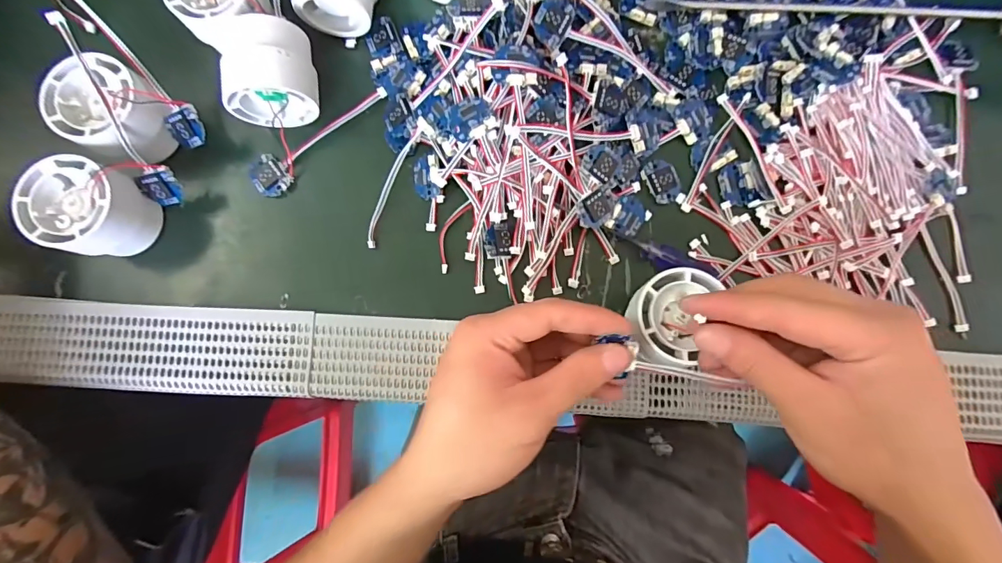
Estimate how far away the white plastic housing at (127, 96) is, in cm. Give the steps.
Opposite edges: (40, 85), (178, 143)
Actual size ≈ 9.7 cm
Size in the image = √((178 - 40)² + (143 - 85)²) = 150 px
Focal length ≈ 460 px
Depth = focal length · actual size / size in the image = 460 · 9.7 / 150 = 29.7 cm
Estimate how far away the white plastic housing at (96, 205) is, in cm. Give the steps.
Opposite edges: (12, 191), (164, 222)
Actual size ≈ 9.8 cm
Size in the image = √((164 - 12)² + (222 - 191)²) = 155 px
Depth = focal length · actual size / size in the image = 460 · 9.8 / 155 = 29.1 cm
